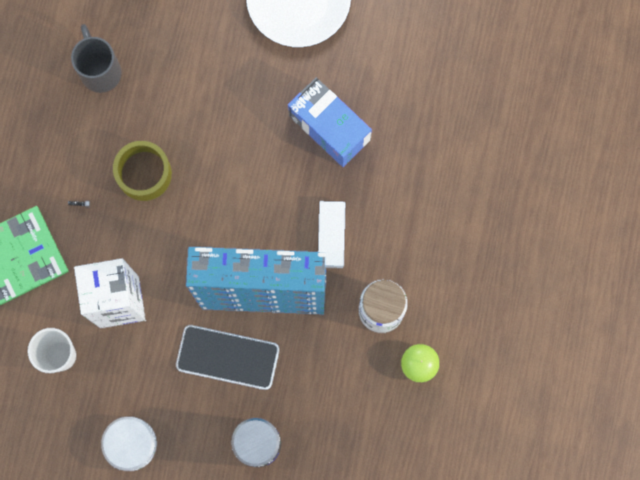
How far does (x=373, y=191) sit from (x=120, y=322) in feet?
1.540

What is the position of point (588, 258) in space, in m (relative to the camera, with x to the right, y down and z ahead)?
(0.443, 0.031, 2.408)

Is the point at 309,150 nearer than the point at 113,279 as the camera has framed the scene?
No

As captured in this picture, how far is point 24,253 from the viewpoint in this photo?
7.886ft

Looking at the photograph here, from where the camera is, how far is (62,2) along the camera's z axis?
248.6 cm

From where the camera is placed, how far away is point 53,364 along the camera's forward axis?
2.378 metres

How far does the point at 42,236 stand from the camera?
2408 mm

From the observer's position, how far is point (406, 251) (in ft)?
7.910

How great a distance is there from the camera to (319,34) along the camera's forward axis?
245.7 cm

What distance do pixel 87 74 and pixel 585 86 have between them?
0.840 metres

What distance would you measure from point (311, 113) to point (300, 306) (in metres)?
0.320

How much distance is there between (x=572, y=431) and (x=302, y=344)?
459 millimetres

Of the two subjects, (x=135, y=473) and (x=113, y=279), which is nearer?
(x=113, y=279)

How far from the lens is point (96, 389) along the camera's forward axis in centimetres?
237.5

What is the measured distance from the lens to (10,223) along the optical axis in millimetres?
2412

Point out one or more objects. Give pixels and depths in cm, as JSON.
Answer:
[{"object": "jar", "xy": [382, 306], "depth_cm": 227.5}, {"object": "mug", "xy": [96, 63], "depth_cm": 246.3}]

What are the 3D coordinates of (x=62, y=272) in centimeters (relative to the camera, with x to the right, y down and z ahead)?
(-42.3, 5.3, 239.8)

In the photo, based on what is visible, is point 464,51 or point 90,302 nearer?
point 90,302
